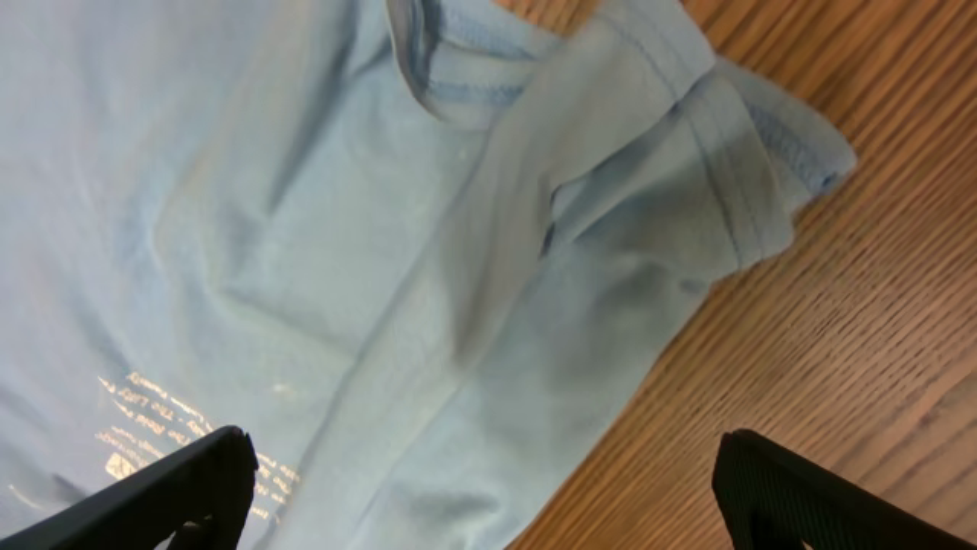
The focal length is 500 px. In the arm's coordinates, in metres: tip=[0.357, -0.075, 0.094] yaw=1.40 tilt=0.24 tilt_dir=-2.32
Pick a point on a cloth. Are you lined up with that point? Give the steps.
Cloth: at (382, 216)
Going straight down, the gripper lands at: (538, 288)
Gap right in the image ≈ -0.063 m
Gap up in the image ≈ 0.025 m
Image right, in the arm's axes = (cos(yaw), sin(yaw)) = (cos(1.40), sin(1.40)) = (0.170, 0.985)
Image up, in the arm's axes = (-sin(yaw), cos(yaw)) = (-0.985, 0.170)
Move = gap right × image right + gap up × image up = -0.063 × (0.170, 0.985) + 0.025 × (-0.985, 0.170) = (-0.035, -0.058) m
Target = tip + move = (0.357, -0.075) + (-0.035, -0.058) = (0.322, -0.133) m
Length of the move = √((-0.035)² + (-0.058)²) = 0.068 m
Lined up (within 0.02 m)? 0.068 ≥ 0.02, so no
